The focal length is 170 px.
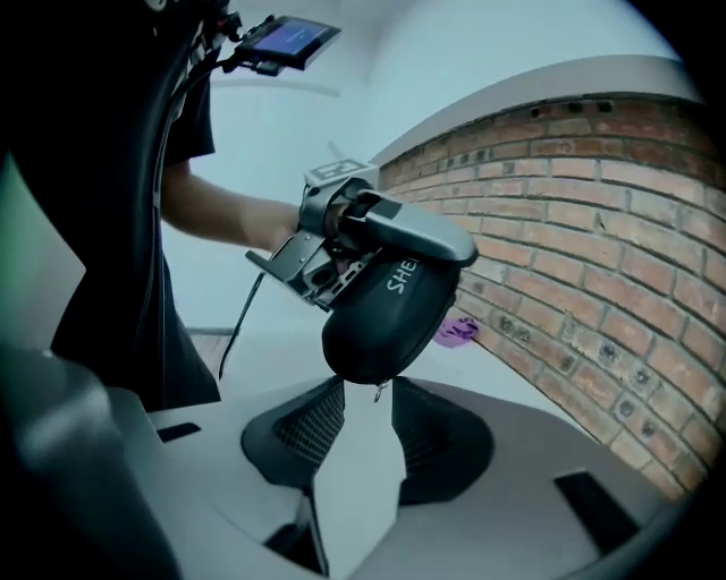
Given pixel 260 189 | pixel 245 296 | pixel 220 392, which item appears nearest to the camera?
pixel 220 392

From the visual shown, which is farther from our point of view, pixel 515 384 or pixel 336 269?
pixel 515 384

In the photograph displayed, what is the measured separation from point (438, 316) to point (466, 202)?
0.564m

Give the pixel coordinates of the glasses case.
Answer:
(391,312)

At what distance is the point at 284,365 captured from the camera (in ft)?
0.965

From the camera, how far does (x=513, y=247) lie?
1.150ft

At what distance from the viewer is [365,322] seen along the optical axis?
0.100 meters

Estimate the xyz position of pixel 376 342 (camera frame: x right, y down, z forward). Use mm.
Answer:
(5, 28, 95)

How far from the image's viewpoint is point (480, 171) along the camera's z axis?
16.15 inches

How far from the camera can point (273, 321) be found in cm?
42.0

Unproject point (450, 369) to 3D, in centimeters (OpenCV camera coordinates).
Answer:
(18.5, 16.8, 33.7)

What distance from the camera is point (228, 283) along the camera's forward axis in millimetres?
1170

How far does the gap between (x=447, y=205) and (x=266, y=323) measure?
702 millimetres

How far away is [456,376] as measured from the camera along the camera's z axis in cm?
31.8

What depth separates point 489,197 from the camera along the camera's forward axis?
39.8 cm

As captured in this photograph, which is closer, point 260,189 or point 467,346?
point 467,346

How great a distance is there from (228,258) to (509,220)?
5.365ft

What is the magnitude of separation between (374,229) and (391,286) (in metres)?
0.044
